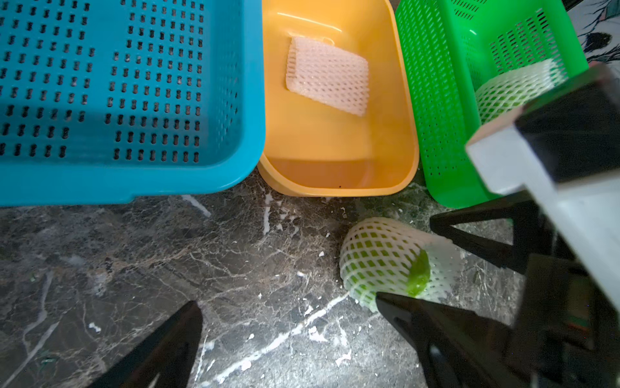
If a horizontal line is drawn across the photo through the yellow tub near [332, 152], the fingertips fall below it.
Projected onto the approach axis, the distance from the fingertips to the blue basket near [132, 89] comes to 6.2 inches.
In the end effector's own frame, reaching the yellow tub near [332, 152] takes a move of 1.3 inches right, 0.3 inches up and 7.2 inches forward.
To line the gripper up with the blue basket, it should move 6.3 inches left and 2.9 inches up.
